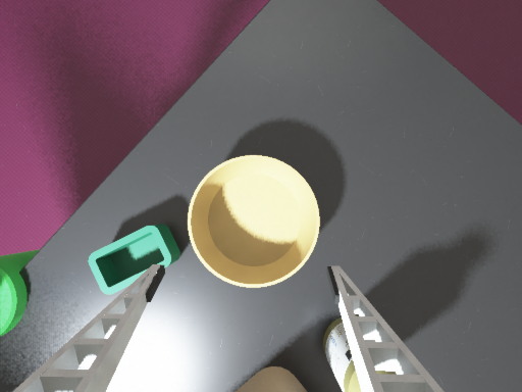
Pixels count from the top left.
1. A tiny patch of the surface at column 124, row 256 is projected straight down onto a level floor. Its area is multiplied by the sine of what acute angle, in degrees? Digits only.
90
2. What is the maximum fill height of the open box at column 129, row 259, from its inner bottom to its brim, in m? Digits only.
0.04
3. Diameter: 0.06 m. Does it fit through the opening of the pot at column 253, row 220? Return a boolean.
true
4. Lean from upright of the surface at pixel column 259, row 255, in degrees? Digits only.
90
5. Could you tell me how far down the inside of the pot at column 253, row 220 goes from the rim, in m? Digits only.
0.05
